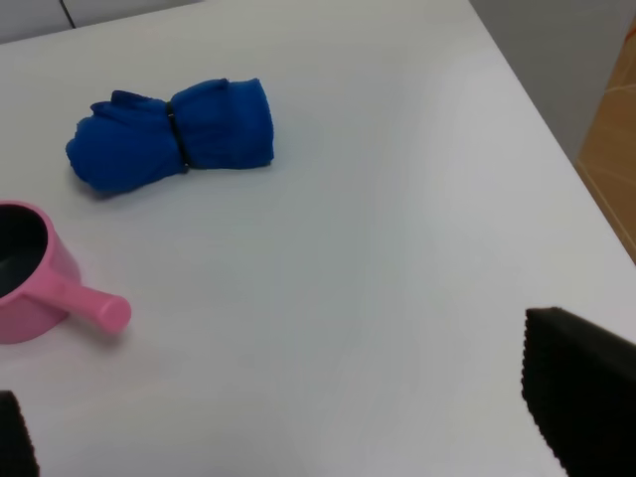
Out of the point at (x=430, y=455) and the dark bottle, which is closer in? Not in view.
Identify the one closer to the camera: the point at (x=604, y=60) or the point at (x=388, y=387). point at (x=388, y=387)
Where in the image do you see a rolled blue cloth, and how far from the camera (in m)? (x=173, y=135), 0.427m
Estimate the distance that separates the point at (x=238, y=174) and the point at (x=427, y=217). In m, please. 0.143
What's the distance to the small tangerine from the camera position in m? Small tangerine not visible.
